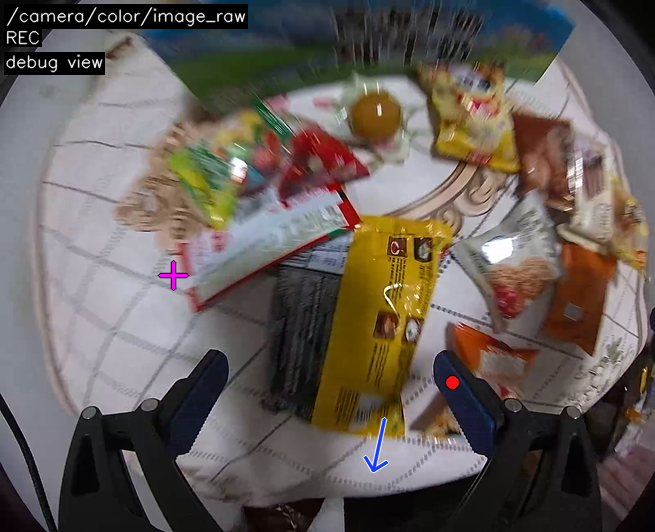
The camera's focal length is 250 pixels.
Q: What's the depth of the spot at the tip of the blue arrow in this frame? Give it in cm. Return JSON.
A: {"estimate_cm": 16.7}
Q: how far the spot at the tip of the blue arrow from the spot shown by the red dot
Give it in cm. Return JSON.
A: {"estimate_cm": 14.8}
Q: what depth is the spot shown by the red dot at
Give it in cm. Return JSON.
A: {"estimate_cm": 8.8}
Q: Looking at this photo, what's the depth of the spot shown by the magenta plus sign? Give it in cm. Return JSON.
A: {"estimate_cm": 18.8}
